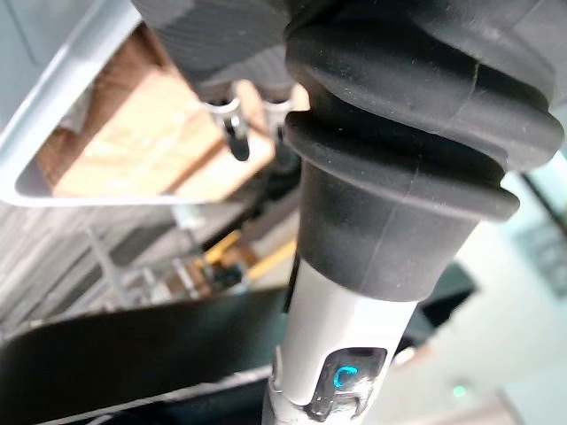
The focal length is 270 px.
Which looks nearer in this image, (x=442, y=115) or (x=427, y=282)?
(x=442, y=115)

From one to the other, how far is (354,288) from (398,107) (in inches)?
2.65

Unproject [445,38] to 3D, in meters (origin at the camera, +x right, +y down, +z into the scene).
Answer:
(0.035, -0.041, 0.061)

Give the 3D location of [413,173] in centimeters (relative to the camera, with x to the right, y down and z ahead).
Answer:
(3.3, -1.2, 7.3)

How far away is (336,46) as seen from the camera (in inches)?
2.56

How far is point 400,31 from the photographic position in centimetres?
6.2

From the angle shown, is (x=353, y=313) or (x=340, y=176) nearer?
(x=340, y=176)

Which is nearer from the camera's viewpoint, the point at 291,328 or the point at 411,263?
the point at 411,263

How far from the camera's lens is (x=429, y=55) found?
0.201ft

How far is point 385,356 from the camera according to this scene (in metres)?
0.127

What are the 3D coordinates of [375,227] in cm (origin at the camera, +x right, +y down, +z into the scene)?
(2.7, 0.3, 8.9)

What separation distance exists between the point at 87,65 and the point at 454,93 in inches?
11.55

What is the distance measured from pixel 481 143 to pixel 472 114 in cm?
1.2

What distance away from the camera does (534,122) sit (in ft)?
0.215

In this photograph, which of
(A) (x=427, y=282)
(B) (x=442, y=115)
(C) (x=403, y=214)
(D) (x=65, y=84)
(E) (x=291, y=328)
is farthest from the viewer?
(D) (x=65, y=84)

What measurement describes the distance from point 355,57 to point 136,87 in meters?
0.283

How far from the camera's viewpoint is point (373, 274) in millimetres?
100

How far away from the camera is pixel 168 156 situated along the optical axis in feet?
1.314

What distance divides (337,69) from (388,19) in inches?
0.61

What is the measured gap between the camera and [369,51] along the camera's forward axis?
6.3 centimetres

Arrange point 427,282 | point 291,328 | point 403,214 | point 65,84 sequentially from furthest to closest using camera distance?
1. point 65,84
2. point 291,328
3. point 427,282
4. point 403,214

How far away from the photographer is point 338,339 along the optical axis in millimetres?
119

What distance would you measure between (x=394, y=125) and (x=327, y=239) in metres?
0.045
